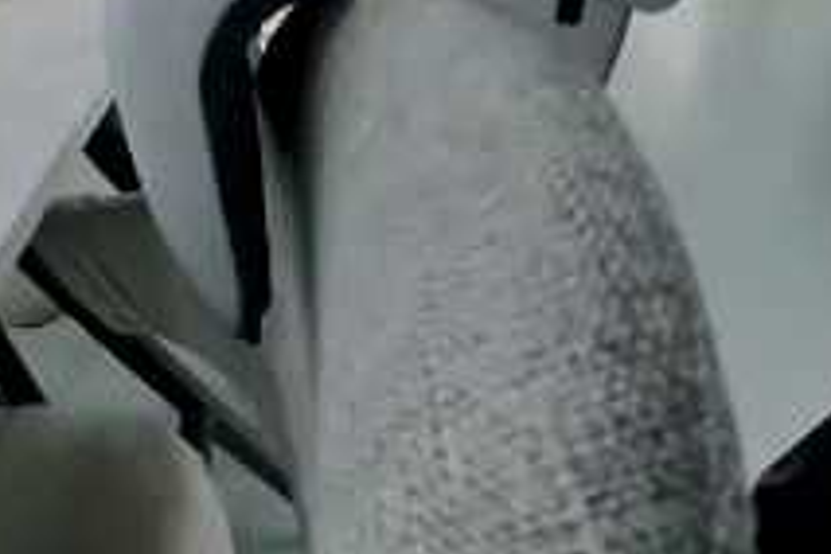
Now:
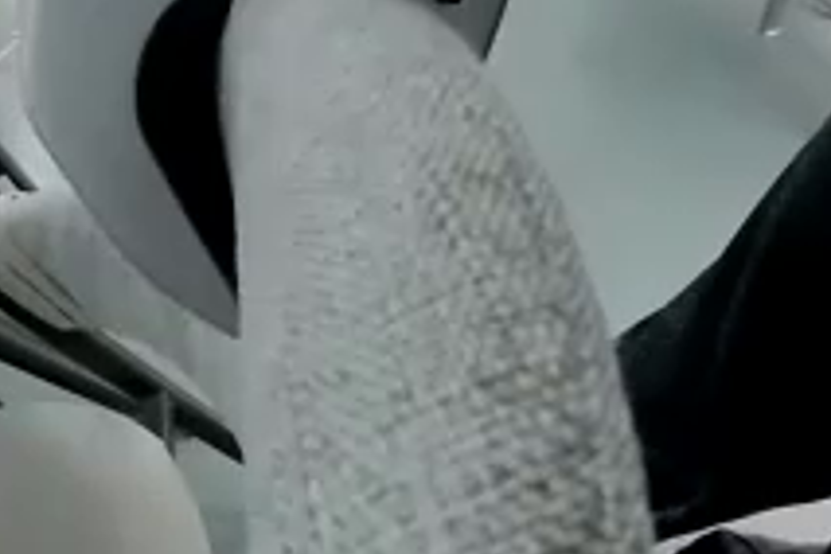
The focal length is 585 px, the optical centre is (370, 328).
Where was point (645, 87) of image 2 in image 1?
out of view
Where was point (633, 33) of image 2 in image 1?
out of view
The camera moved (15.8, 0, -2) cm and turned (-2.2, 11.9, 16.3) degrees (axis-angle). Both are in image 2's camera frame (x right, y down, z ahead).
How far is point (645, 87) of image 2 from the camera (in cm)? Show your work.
Match in image 1: out of view, so can't triangulate
Estimated depth: about 127.3 cm
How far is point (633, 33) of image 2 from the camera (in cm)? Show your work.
Match in image 1: out of view, so can't triangulate
Estimated depth: about 139.4 cm
